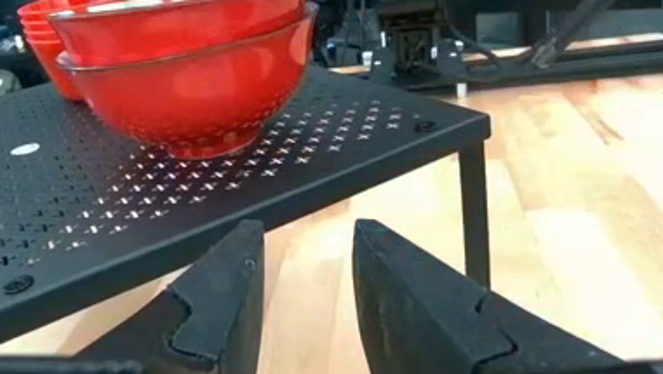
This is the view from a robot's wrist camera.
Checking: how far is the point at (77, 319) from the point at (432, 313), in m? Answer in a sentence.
It comes to 0.405 meters.

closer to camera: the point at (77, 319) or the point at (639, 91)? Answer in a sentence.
It's the point at (77, 319).

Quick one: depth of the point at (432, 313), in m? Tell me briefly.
Roughly 0.073 meters.

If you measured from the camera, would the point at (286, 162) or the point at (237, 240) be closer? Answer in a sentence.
It looks like the point at (237, 240) is nearer.

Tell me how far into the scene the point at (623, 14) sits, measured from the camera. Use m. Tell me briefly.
Somewhere near 0.835 meters.

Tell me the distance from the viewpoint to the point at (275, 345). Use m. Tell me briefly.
Close to 0.369 meters.

